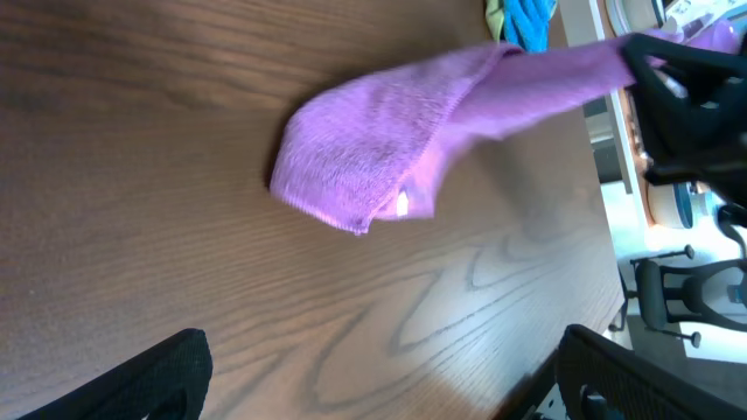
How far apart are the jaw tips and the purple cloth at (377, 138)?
Close to 20.4 cm.
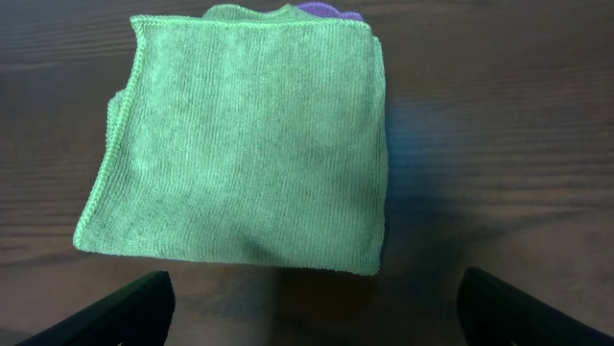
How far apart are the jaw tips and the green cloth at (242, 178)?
Close to 7.6 cm.
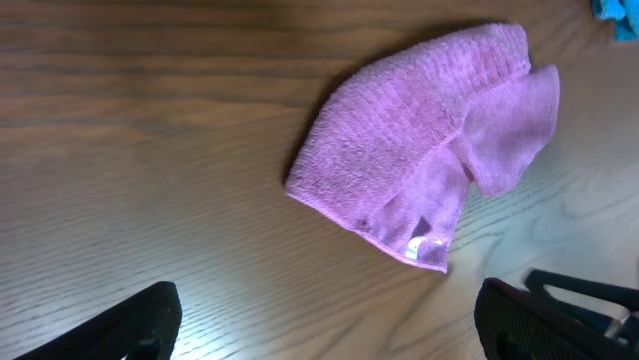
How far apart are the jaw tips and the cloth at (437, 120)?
Close to 19.7 cm.
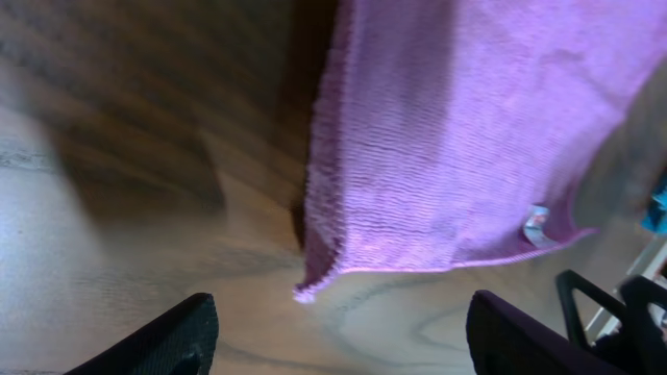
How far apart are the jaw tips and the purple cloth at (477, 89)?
Close to 12.9 cm.
